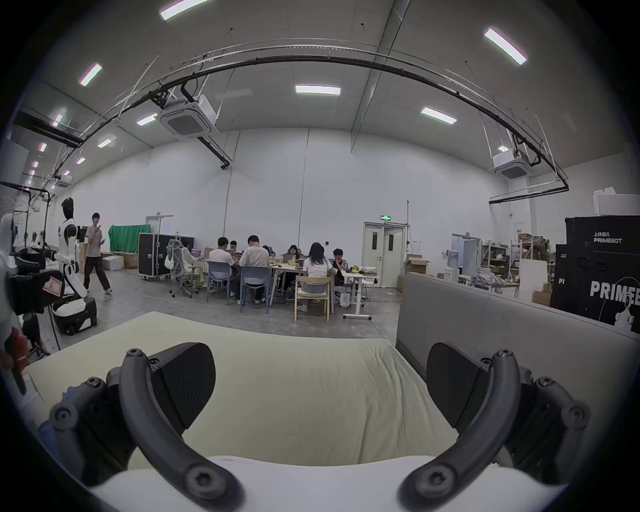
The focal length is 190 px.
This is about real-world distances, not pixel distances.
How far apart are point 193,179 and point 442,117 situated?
8767 millimetres

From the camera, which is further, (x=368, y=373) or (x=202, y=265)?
(x=202, y=265)

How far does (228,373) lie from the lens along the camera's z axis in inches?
29.01

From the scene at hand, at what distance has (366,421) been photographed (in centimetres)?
51.7

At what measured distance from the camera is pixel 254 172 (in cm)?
581.3

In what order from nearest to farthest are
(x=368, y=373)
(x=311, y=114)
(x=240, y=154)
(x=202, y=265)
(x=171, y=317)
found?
(x=368, y=373)
(x=171, y=317)
(x=202, y=265)
(x=311, y=114)
(x=240, y=154)

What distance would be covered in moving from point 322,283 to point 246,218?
420.8 cm

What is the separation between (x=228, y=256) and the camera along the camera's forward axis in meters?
3.289

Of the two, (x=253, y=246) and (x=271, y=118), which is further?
(x=271, y=118)

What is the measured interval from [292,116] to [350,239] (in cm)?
460.3

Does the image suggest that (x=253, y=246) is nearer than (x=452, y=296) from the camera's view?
No

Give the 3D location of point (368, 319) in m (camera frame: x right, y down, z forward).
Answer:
(0.837, 1.072, 3.072)

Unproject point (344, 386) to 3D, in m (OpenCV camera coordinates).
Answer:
(0.116, 0.601, 0.745)

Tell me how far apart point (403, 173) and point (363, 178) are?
1583 millimetres

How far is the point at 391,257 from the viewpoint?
6223 millimetres

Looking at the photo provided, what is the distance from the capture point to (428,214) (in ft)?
20.100

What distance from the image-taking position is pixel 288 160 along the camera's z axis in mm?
5847

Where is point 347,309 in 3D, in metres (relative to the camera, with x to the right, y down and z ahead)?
(0.549, 1.047, 3.662)

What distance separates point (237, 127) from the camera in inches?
219.94

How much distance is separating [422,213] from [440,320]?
21.313 ft

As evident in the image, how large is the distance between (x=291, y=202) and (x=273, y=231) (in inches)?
43.05

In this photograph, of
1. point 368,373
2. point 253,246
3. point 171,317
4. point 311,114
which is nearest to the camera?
point 368,373

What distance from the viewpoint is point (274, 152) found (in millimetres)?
5816
